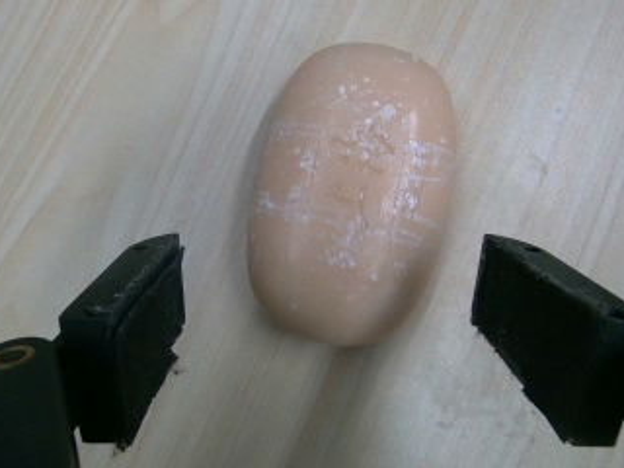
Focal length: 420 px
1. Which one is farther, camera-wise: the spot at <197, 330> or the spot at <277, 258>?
the spot at <197, 330>
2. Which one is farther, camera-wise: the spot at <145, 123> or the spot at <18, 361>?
the spot at <145, 123>
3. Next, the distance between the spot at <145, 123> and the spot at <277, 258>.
74 mm
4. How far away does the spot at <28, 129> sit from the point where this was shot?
148 mm
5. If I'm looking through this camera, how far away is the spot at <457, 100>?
147 mm
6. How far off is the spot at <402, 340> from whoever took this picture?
139 mm
